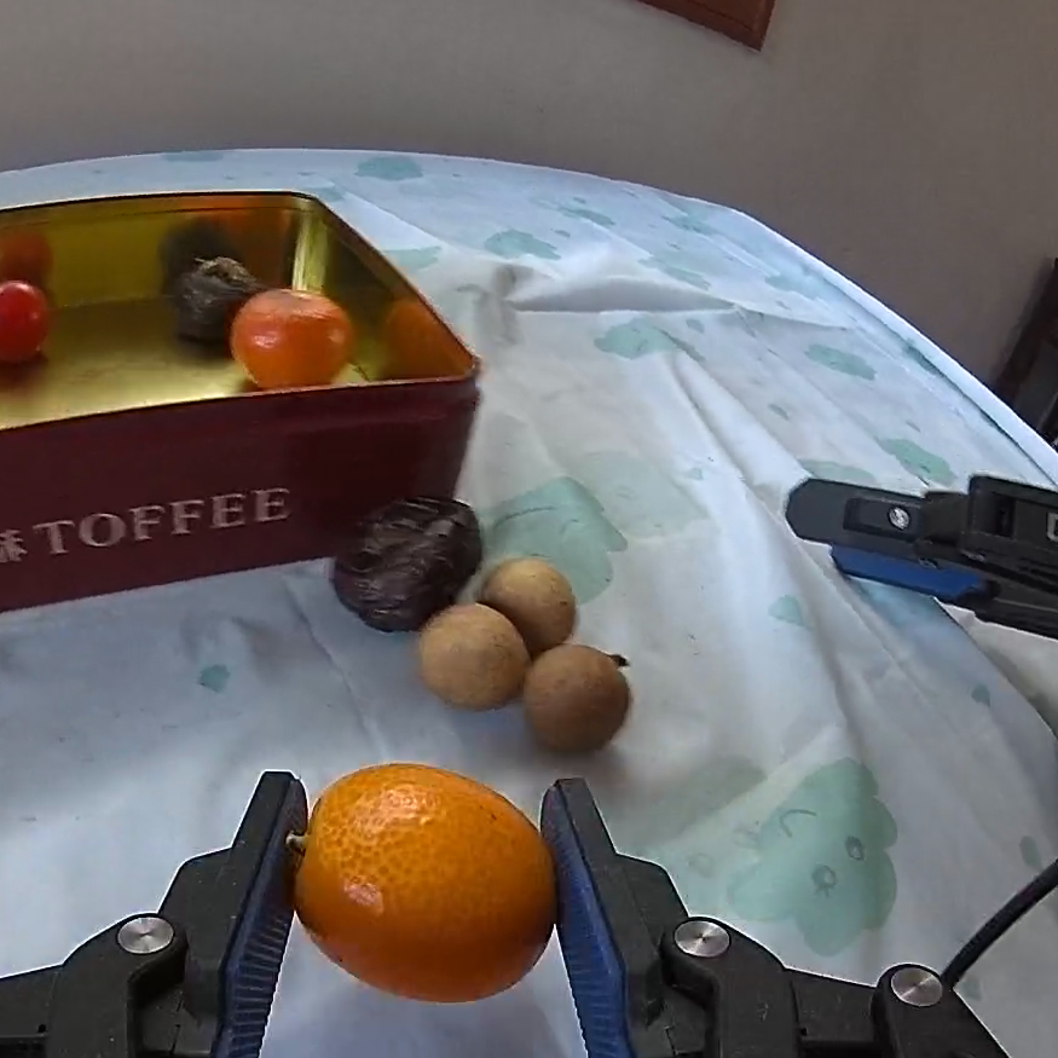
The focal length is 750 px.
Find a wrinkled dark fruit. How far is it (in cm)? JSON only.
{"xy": [409, 562], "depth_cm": 16.6}
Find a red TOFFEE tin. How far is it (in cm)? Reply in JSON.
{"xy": [53, 544], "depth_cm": 15.7}
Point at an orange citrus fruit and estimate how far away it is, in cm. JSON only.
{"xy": [425, 884], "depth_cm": 9.3}
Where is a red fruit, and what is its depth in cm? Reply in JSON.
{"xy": [12, 319], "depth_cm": 22.6}
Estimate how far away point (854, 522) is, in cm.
18.5
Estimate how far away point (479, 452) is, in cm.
24.0
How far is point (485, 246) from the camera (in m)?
0.42
